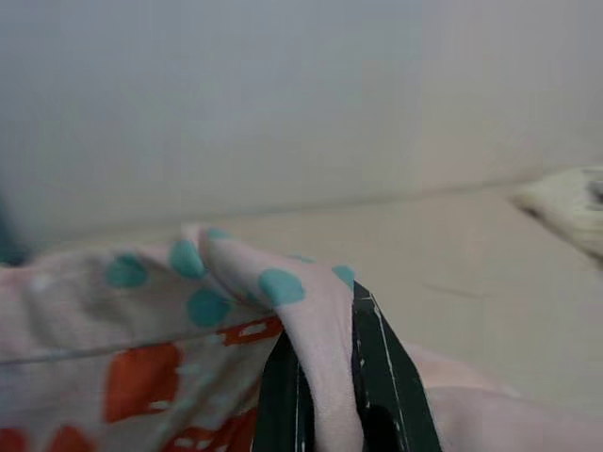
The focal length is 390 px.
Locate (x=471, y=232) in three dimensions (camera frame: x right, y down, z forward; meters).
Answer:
(0.413, 0.018, 0.957)

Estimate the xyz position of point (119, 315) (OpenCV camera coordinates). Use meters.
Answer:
(-0.057, 0.028, 0.118)

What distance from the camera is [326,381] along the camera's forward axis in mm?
68

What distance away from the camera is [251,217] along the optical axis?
92.1cm

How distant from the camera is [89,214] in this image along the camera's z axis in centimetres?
81.5

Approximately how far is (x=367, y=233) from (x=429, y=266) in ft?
0.531

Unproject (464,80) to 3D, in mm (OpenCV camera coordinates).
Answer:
(384, -350, 931)

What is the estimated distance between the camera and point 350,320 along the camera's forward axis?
0.259 feet

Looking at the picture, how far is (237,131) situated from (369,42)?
33.4cm

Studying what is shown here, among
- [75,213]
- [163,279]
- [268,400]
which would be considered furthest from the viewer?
[75,213]

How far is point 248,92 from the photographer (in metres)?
0.786

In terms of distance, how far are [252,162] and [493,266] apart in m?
0.563

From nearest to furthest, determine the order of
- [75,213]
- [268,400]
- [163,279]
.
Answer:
[268,400] → [163,279] → [75,213]

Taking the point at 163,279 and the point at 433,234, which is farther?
the point at 433,234

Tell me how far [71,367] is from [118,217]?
77.9cm

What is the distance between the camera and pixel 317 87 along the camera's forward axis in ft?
2.684

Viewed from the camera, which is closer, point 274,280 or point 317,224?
point 274,280

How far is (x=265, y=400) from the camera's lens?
0.065 metres

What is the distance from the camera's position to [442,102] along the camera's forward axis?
3.083 ft

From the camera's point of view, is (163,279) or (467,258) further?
(467,258)

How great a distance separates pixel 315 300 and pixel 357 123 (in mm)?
853

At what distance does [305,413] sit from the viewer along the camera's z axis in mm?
65

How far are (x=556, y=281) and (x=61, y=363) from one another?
90.6 centimetres
